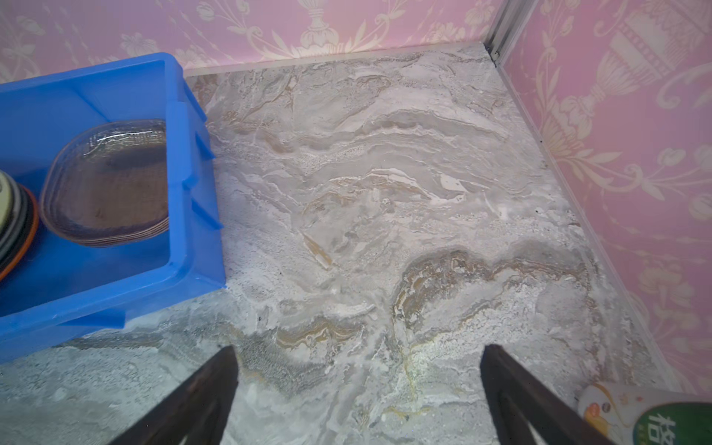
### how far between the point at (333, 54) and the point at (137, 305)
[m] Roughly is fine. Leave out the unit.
0.44

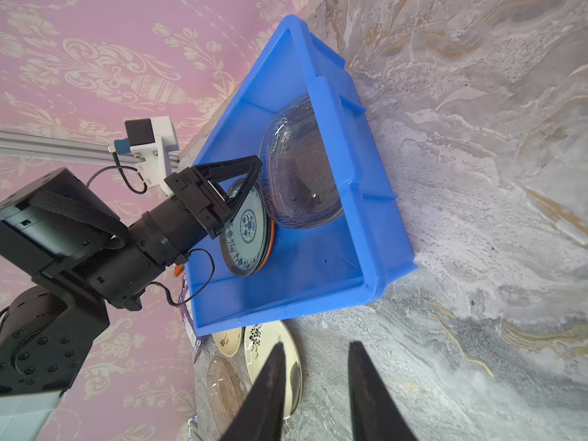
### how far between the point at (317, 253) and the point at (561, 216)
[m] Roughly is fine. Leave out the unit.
0.24

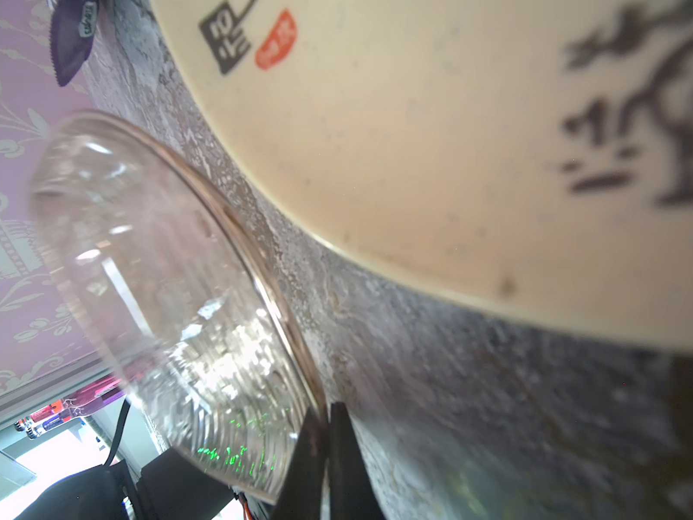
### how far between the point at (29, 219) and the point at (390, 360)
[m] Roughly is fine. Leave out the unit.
0.44

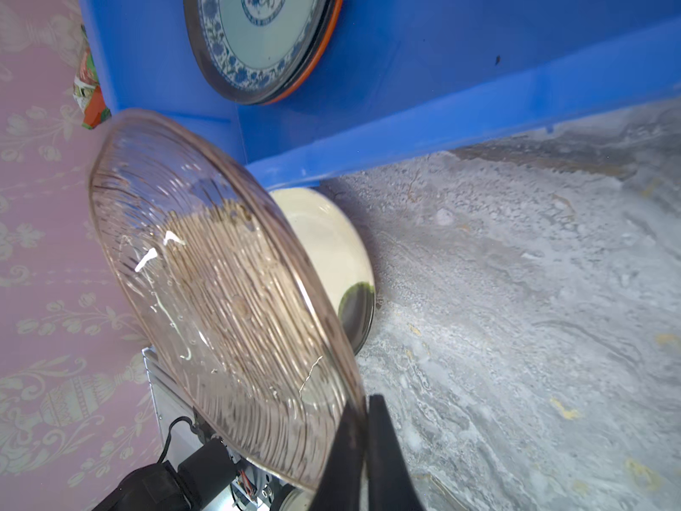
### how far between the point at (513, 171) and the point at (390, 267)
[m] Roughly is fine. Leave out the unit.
0.10

